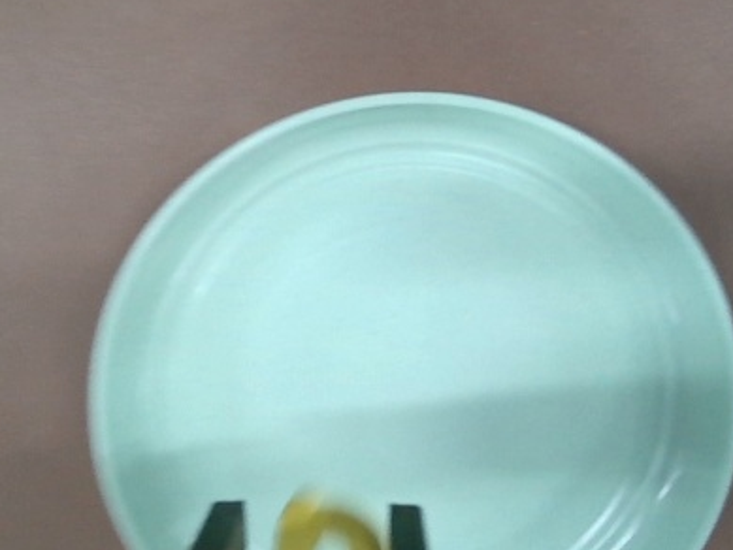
distance camera pixel [323, 100]
In millimeters, please. No need to be exact. Say it as you would aloud. -> Two hundred thirty-three millimetres
In terms of distance to the camera, which is greater: pixel [504, 528] or pixel [637, 219]? -> Pixel [504, 528]
how far is it pixel [323, 34] to the green plate near [475, 302]
In millimeters, please. No need to be exact. Say it as you would aloud. -> Ninety-seven millimetres
Estimate the distance from the camera to the green plate near [475, 302]. In millimeters, please. No need to be exact. Say it as you would aloud. -> Two hundred thirty-six millimetres
So how far away from us is pixel [537, 426] in this picture in millimeters? No need to be exact. Say it as you would aloud. -> Two hundred forty-two millimetres
what depth is pixel [323, 34] at
In millimeters, please. No need to be exact. Say it as you would aloud. -> Two hundred twenty-nine millimetres
camera to pixel [686, 402] distance pls
In millimeters, please. No need to be exact. Say it as you would aloud. -> Two hundred twenty-nine millimetres
